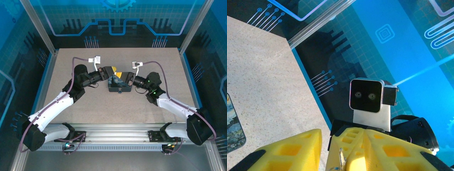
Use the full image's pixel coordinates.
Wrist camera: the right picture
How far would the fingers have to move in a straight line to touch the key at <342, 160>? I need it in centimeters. ~2.0 centimeters
